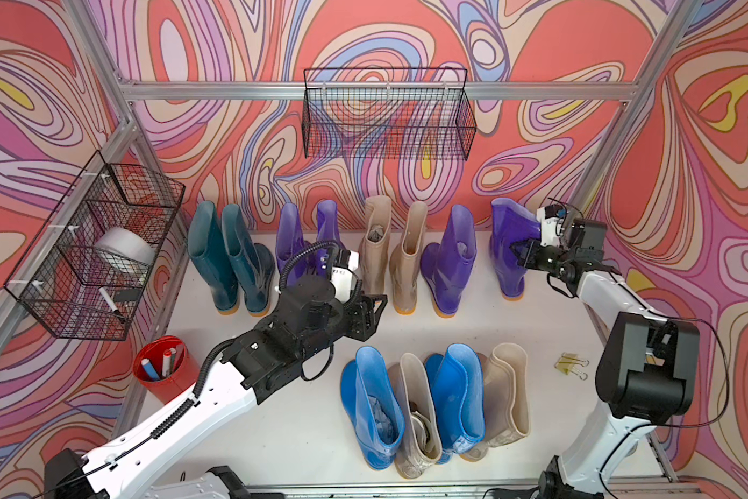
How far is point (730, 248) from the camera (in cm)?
70.1
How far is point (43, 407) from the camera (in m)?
0.704
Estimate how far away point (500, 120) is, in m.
1.000
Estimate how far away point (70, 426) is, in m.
0.766
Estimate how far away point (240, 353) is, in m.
0.504
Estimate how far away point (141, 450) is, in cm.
41.6
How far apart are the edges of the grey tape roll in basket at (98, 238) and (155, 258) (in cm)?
11.7
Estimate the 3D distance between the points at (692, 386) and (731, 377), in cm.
30.3
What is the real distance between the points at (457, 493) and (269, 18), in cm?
104.3
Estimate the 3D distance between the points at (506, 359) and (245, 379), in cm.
43.6
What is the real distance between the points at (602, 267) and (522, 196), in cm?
51.0
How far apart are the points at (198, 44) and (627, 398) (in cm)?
101.2
